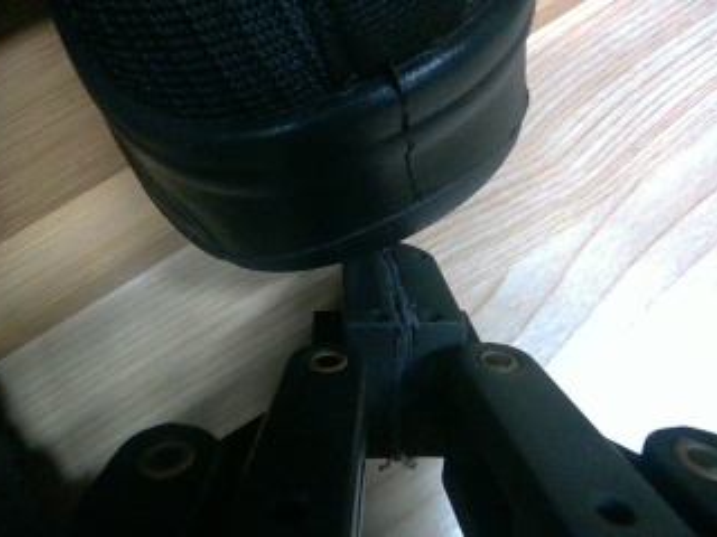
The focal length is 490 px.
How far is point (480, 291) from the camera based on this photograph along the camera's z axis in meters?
0.114

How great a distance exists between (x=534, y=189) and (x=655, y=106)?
0.132 feet

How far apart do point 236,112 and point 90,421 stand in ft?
0.271

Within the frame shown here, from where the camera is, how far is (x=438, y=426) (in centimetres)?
8.0

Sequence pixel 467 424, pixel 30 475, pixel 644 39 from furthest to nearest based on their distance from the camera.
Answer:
pixel 644 39 → pixel 30 475 → pixel 467 424

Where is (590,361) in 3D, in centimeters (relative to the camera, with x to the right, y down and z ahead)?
(5.1, 2.1, 10.9)

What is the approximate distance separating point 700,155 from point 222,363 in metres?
0.126

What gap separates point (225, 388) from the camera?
0.108m

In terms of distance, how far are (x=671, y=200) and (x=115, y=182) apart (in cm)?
13.5

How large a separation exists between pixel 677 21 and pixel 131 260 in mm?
155

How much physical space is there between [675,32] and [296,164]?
123 millimetres

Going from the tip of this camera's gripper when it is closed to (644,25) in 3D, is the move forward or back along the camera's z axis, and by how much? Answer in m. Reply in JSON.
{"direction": "forward", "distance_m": 0.020}

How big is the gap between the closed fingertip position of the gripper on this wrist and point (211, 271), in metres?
0.040

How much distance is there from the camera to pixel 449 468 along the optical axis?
7.9 cm

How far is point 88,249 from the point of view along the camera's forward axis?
0.365 ft

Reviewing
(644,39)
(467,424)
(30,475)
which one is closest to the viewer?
(467,424)

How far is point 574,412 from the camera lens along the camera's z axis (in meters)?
0.062

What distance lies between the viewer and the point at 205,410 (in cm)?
10.6

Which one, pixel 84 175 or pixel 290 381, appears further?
pixel 84 175

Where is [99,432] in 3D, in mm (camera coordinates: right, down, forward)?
(-57, 37, 105)

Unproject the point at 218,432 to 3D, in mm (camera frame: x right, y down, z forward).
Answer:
(-31, 36, 104)

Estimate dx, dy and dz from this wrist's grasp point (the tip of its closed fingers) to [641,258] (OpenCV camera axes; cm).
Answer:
(6.1, -1.0, 0.2)

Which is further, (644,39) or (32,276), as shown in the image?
(644,39)

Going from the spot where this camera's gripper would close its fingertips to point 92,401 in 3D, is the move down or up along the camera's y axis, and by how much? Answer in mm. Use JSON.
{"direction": "down", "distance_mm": 22}

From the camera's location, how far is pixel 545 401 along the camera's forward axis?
0.210ft

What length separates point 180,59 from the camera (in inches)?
2.16

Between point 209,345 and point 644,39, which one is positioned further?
point 644,39
